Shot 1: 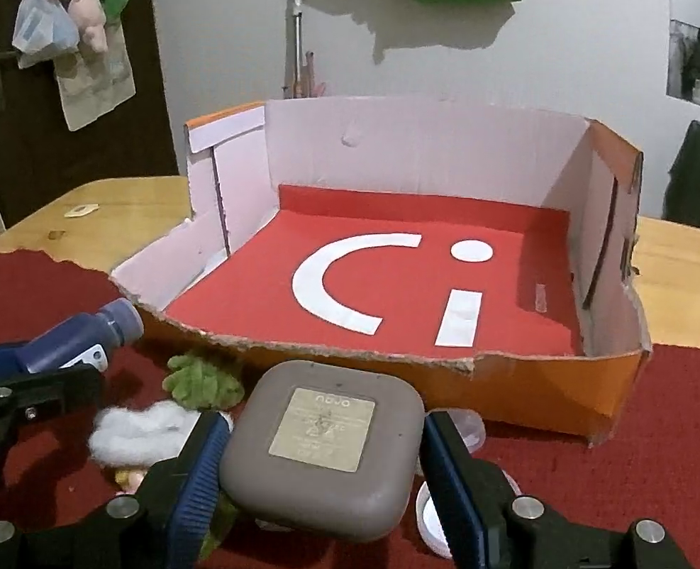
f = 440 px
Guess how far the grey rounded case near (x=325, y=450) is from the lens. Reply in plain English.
In camera coordinates, the grey rounded case near (x=325, y=450) has a depth of 9.9 centimetres.

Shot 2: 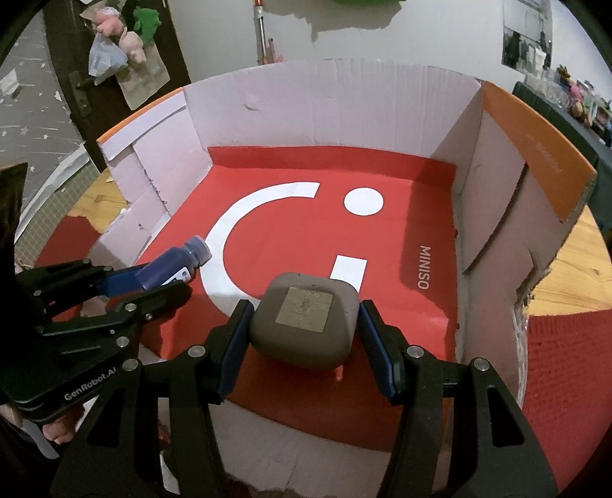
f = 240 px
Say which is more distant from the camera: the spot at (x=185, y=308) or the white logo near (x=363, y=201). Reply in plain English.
Between the spot at (x=185, y=308) and the white logo near (x=363, y=201), the greater distance from the camera belongs to the white logo near (x=363, y=201).

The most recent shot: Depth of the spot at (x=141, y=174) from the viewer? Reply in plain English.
The estimated depth of the spot at (x=141, y=174) from the camera is 17.1 centimetres.

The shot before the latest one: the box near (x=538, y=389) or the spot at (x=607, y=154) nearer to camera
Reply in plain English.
Comparing the box near (x=538, y=389) and the spot at (x=607, y=154), the smaller distance from the camera belongs to the box near (x=538, y=389).

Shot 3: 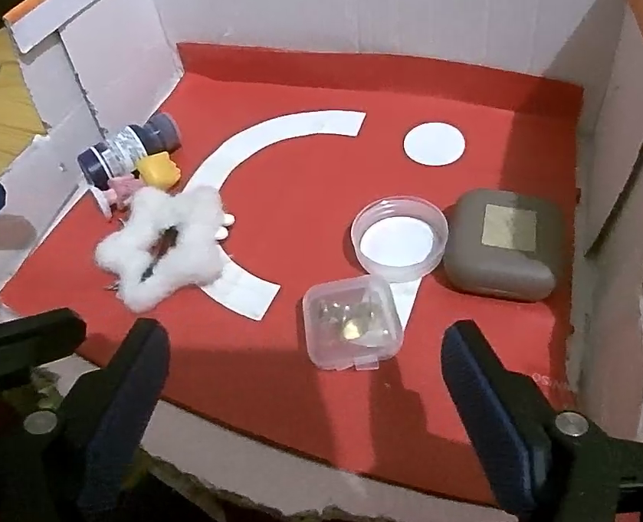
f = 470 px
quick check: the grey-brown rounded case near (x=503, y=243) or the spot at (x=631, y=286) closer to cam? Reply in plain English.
Depth-wise, of the grey-brown rounded case near (x=503, y=243) and the spot at (x=631, y=286), the nearer is the spot at (x=631, y=286).

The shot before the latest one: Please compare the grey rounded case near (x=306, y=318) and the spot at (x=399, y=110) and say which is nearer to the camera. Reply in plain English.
The nearer to the camera, of the grey rounded case near (x=306, y=318) and the spot at (x=399, y=110), is the grey rounded case near (x=306, y=318).

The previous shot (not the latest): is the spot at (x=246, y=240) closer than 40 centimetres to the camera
Yes.

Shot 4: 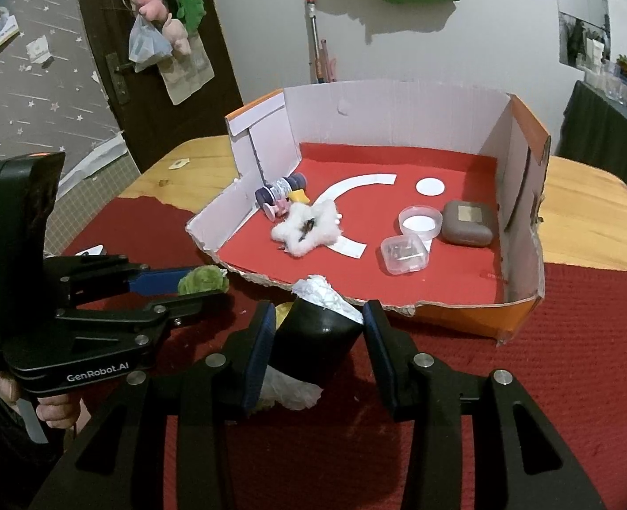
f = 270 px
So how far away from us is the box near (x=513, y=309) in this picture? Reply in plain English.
From the viewpoint of this photo, the box near (x=513, y=309) is 11.3 centimetres away.

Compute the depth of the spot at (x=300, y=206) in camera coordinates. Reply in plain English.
The camera depth at the spot at (x=300, y=206) is 25.9 centimetres.

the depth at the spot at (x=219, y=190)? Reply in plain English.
The camera is separated from the spot at (x=219, y=190) by 37.8 centimetres.

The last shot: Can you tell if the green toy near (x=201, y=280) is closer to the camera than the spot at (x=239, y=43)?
Yes.

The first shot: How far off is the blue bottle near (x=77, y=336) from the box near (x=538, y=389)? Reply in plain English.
The blue bottle near (x=77, y=336) lies at a distance from the box near (x=538, y=389) of about 18.5 centimetres.

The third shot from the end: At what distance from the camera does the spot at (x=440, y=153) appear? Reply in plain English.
From where the picture was taken, the spot at (x=440, y=153) is about 15.8 centimetres away.

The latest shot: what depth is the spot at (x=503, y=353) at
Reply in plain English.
The camera depth at the spot at (x=503, y=353) is 14.3 centimetres.

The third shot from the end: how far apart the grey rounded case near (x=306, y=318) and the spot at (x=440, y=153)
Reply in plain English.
The distance separating the grey rounded case near (x=306, y=318) and the spot at (x=440, y=153) is roughly 16.3 centimetres.

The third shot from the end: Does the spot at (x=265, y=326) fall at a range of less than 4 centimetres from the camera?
No.

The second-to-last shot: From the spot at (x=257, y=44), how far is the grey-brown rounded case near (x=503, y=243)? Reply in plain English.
Measured in 3D, the distance from the spot at (x=257, y=44) to the grey-brown rounded case near (x=503, y=243) is 19.2 centimetres.

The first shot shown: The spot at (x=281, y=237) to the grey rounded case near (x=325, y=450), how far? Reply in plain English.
The spot at (x=281, y=237) and the grey rounded case near (x=325, y=450) are 27.8 centimetres apart.

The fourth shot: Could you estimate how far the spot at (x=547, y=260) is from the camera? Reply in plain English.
The spot at (x=547, y=260) is at a depth of 18.0 centimetres.

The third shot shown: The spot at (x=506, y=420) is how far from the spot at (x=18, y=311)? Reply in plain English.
Taking depth into account, the spot at (x=18, y=311) and the spot at (x=506, y=420) are 21.5 centimetres apart.

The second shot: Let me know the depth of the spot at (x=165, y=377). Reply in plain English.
From where the picture was taken, the spot at (x=165, y=377) is about 6.3 centimetres away.

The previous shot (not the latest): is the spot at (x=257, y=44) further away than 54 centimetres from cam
No.

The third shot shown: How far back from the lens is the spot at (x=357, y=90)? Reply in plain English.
The camera is separated from the spot at (x=357, y=90) by 26.5 centimetres.

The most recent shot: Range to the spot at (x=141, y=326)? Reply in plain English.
The distance from the camera to the spot at (x=141, y=326) is 11.5 centimetres.

